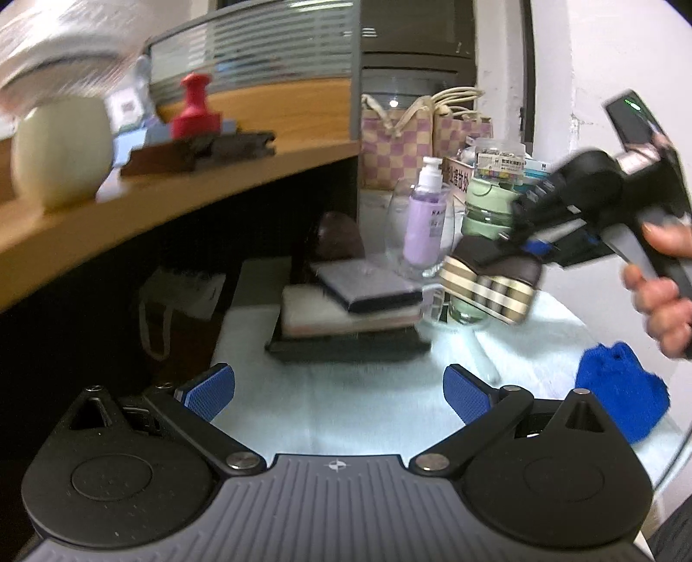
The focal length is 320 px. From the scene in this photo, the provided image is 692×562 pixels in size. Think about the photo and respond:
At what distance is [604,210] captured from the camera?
15.4cm

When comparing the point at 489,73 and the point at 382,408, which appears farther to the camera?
the point at 489,73

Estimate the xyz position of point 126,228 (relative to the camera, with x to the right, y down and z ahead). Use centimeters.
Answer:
(-11.8, -3.4, 14.7)

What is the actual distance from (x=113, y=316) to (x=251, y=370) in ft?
2.290

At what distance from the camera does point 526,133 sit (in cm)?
95.3

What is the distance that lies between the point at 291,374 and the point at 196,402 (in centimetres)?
15.3

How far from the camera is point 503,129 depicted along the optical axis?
1103mm

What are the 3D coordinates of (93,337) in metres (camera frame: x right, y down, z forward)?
(-0.637, 0.123, 0.644)

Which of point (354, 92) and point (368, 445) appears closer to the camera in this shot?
point (368, 445)

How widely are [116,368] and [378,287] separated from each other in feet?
2.695

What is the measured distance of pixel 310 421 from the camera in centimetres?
20.8

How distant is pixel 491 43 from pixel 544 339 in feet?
4.508

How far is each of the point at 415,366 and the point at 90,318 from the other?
796 mm

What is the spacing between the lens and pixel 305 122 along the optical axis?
0.562 metres

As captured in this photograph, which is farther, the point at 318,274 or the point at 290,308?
the point at 318,274

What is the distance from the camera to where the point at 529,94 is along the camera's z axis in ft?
2.873

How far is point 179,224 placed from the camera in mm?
754

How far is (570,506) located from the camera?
37mm

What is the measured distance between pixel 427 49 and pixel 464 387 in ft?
5.075

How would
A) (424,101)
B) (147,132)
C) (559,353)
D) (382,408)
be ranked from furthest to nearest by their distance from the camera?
1. (424,101)
2. (147,132)
3. (559,353)
4. (382,408)

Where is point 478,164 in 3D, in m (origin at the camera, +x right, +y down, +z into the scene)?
(0.179, -0.161, 0.366)

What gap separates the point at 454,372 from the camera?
126 millimetres

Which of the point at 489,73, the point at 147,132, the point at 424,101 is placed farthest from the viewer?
the point at 489,73
